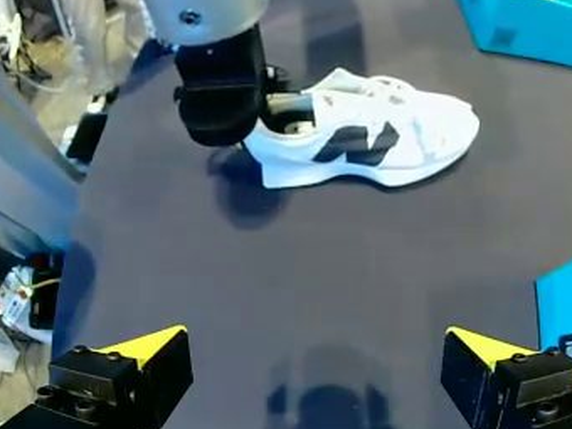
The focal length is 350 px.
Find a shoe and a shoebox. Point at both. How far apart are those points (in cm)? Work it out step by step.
Shoe: pixel (392, 135), depth: about 38.6 cm
Shoebox: pixel (532, 2), depth: about 42.6 cm
Gap across the image: about 36.2 cm
Depth gap = 42.6 - 38.6 = 4.0 cm
Distance = sqrt(gap across the image^2 + depth gap^2) = sqrt(36.2^2 + 4.0^2) = 36.4 cm
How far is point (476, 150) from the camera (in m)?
0.460
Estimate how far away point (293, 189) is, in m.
0.448
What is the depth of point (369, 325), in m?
0.374
